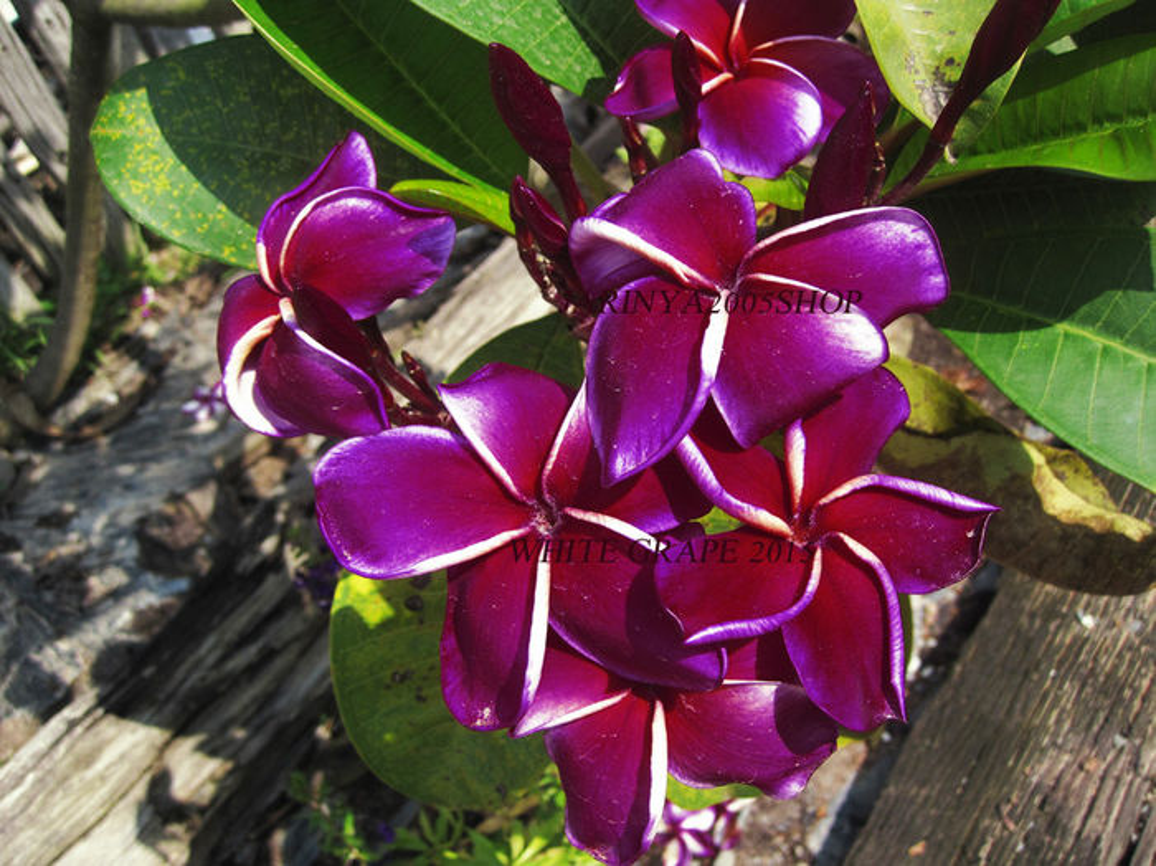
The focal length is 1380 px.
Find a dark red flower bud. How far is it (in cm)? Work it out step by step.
Position in the image: (535, 121)
Endpoints: (494, 43), (582, 214)
Apparent size = √((582 - 494)² + (214 - 43)²) = 192 px
True size ≈ 3.5 cm
Depth = focal length · true size / apparent size = 1380 · 3.5 / 192 = 25.2 cm
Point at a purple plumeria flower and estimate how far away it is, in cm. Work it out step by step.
Position in the image: (506, 536)
Endpoints: (350, 440), (717, 681)
Apparent size = √((717 - 350)² + (681 - 440)²) = 439 px
True size ≈ 7.5 cm
Depth = focal length · true size / apparent size = 1380 · 7.5 / 439 = 23.6 cm
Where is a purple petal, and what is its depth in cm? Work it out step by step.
Position in the image: (412, 503)
Endpoints: (317, 494), (529, 514)
Apparent size = √((529 - 317)² + (514 - 494)²) = 213 px
True size ≈ 3.6 cm
Depth = focal length · true size / apparent size = 1380 · 3.6 / 213 = 23.3 cm
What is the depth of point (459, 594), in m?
0.240
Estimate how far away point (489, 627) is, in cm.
23.5
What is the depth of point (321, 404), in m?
0.247
